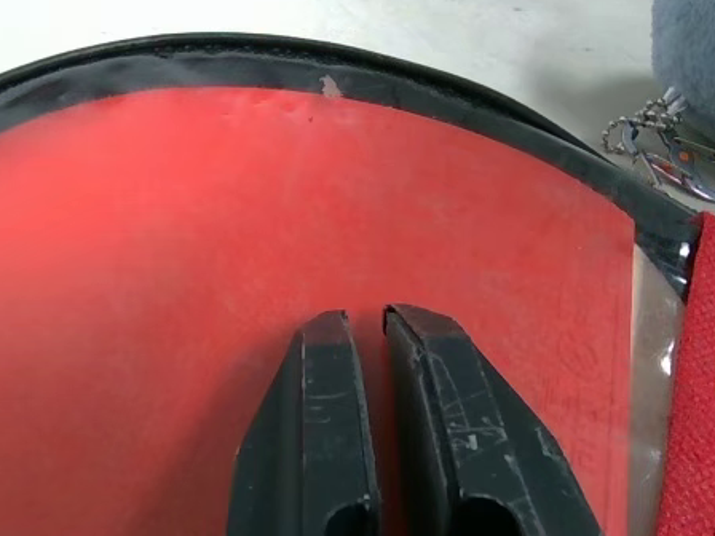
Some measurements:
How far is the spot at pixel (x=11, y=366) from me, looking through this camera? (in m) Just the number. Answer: 0.097
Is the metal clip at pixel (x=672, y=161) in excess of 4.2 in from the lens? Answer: yes
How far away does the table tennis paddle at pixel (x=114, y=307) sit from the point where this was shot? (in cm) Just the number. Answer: 10.6
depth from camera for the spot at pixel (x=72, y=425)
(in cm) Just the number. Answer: 9.4
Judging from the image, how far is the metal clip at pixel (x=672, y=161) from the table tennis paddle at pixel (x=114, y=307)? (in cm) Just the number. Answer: 13.5
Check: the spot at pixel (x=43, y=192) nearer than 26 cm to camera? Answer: yes
